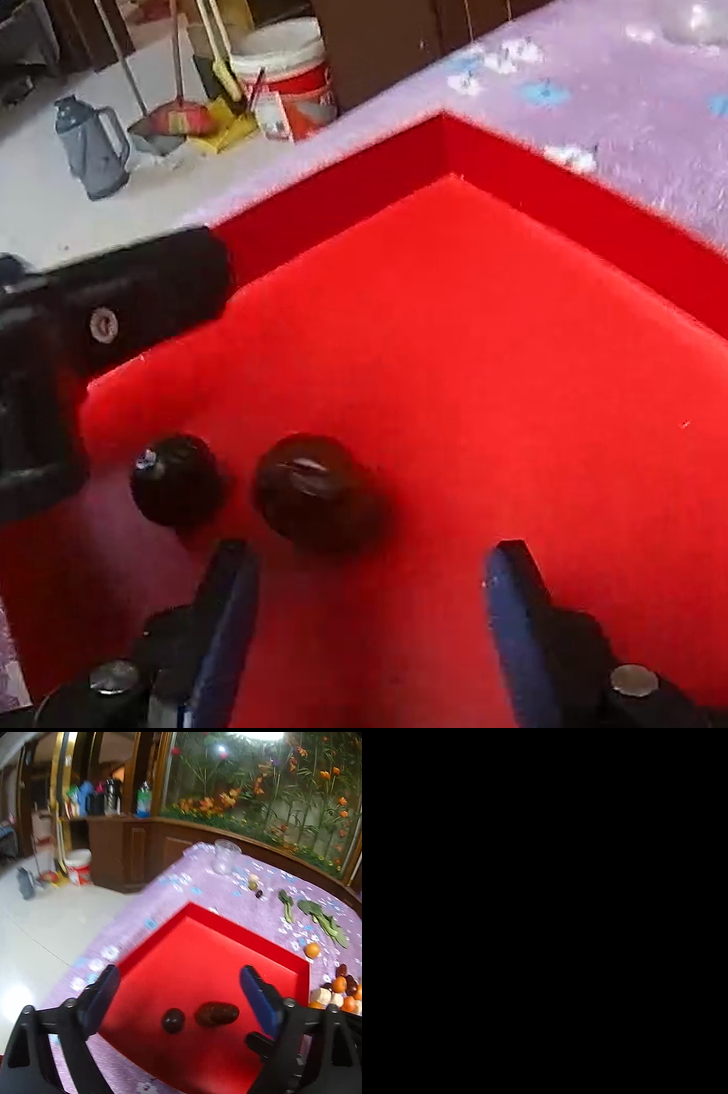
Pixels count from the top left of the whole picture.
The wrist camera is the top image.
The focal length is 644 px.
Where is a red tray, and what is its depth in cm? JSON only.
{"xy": [692, 285], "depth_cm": 19.9}
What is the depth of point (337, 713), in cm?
14.8
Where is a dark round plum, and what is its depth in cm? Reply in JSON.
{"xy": [175, 478], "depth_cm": 18.0}
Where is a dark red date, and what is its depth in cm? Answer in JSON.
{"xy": [317, 491], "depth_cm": 16.1}
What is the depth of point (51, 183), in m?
2.202
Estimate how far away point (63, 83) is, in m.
3.140
